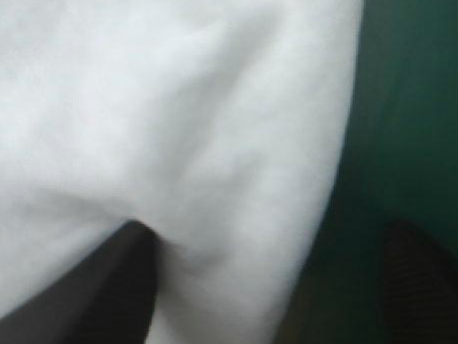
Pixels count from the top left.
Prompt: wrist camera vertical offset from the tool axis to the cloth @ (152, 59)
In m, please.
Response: Up by 0.048m

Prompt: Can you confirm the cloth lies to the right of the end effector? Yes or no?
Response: No

